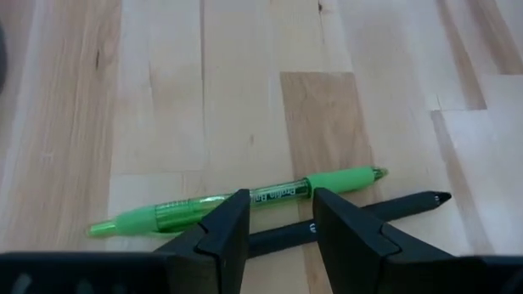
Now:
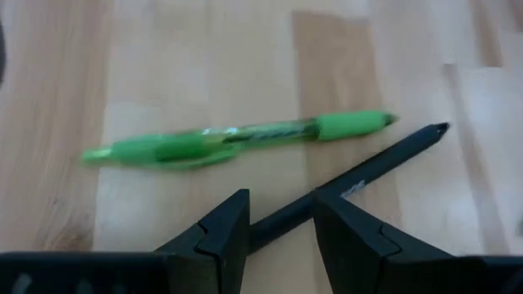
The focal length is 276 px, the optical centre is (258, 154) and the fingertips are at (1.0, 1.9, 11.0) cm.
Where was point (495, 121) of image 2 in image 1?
[485, 164]
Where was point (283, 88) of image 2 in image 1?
[275, 151]
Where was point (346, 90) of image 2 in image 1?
[337, 148]
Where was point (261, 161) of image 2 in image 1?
[258, 224]
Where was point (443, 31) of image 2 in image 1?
[426, 78]
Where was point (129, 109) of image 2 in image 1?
[132, 180]
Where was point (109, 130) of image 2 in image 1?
[115, 202]
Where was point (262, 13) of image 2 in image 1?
[253, 77]
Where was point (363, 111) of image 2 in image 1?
[354, 167]
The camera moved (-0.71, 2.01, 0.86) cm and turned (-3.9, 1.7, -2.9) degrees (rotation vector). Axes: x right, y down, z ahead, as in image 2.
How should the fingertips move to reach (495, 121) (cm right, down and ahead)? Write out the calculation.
Same point in image 1: (485, 164)
Lens distortion: small
Without the rotation = (485, 164) rotated by (3.9, -1.7, 2.9) degrees = (471, 156)
Shift in y = 156 − 121 = 35 px
Pixels from centre = 156 − 154 = 2 px
Depth = (focal length × move down − pixels from centre × move ahead) ÷ shift = (276 × 2.01 − 2 × 0.86) ÷ 35 = (554.76 − 1.72) ÷ 35 = 553.04 ÷ 35 = 15.8 cm
Right of the camera ≈ 13.8 cm
Down from the camera ≈ -1.9 cm
Offset = (right, down, depth) − fingertips = (13.8, -1.9, 15.8) − (1.0, 1.9, 11.0) = (12.8, -3.8, 4.8) cm
If I closed now, would that point be between the fingertips? no
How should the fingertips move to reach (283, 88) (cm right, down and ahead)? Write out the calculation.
Same point in image 1: (275, 151)
Lens distortion: small
Without the rotation = (275, 151) rotated by (3.9, -1.7, 2.9) degrees = (267, 133)
Shift in y = 133 − 88 = 45 px
Pixels from centre = 133 − 154 = -21 px
Depth = (focal length × move down − pixels from centre × move ahead) ÷ shift = (276 × 2.01 − (-21) × 0.86) ÷ 45 = (554.76 − (-18.06)) ÷ 45 = 572.82 ÷ 45 = 12.7 cm
Right of the camera = (x − centre x) × depth ÷ focal length = (283 − 258) × 12.7 ÷ 276 = 1.2 cm
Down from the camera = (y − centre y) × depth ÷ focal length = (88 − 154) × 12.7 ÷ 276 = -3.0 cm
Offset = (right, down, depth) − fingertips = (1.2, -3.0, 12.7) − (1.0, 1.9, 11.0) = (0.2, -4.9, 1.7) cm
If I closed now, would that point be between the fingertips? no
